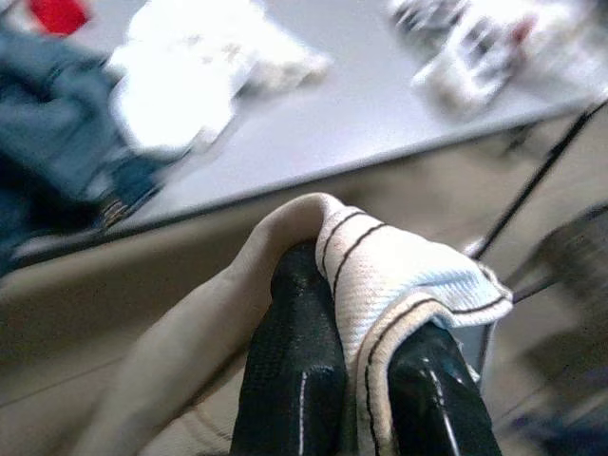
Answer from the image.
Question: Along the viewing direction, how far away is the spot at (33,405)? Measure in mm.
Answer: Roughly 819 millimetres from the viewpoint.

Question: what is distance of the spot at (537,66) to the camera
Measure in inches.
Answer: Its depth is about 22.6 inches.

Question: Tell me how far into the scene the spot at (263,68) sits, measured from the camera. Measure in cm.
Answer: The depth is 46.4 centimetres.

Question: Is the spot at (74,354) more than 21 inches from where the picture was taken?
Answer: Yep

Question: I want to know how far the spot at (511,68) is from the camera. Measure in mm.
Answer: It's 582 millimetres away.

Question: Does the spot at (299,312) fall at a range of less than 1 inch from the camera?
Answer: Nope

